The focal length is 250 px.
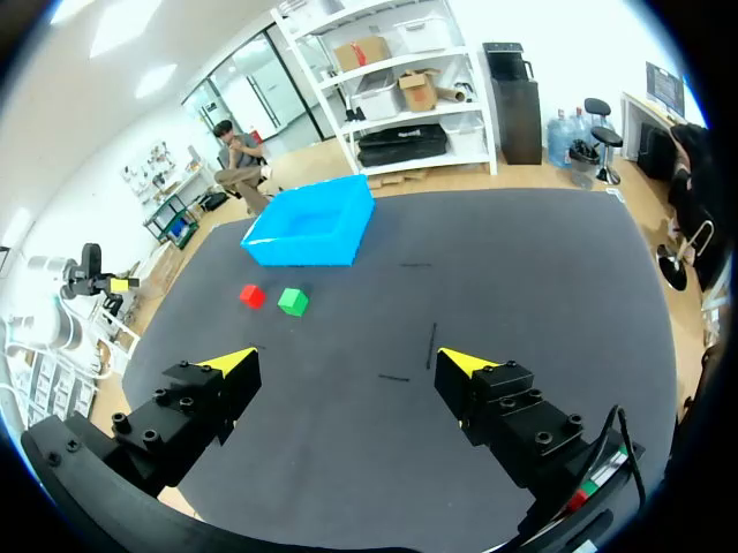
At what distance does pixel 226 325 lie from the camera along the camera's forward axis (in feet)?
1.36

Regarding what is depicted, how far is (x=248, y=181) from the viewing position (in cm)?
200.9

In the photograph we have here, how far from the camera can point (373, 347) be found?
11.30 inches

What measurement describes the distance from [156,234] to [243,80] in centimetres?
298.3

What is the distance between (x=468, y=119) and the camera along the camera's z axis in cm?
145.9

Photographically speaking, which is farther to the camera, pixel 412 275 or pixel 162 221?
pixel 162 221

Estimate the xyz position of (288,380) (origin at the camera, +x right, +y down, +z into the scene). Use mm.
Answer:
(-90, 151, 295)

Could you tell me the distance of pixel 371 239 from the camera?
1.368ft

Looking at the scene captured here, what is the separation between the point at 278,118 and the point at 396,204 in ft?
12.68

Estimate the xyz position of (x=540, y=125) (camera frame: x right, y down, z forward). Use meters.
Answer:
(1.307, -1.021, 1.128)

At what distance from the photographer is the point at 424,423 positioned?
8.03 inches

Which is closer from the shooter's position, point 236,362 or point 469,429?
point 469,429

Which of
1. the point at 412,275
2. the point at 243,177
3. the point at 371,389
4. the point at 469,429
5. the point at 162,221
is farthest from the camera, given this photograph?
the point at 162,221

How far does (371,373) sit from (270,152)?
4354 millimetres

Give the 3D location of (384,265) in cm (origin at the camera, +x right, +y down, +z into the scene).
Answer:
(4.3, -0.5, 36.7)

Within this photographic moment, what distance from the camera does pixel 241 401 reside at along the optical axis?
86 millimetres

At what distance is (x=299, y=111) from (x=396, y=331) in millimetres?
3938

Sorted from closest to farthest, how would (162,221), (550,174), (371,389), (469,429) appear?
(469,429)
(371,389)
(550,174)
(162,221)

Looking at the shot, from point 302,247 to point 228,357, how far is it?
30.1 centimetres

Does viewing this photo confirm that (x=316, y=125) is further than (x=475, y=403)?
Yes

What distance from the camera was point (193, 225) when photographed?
3.36m

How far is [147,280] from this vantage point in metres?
2.30

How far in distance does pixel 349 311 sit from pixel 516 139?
6.025 feet
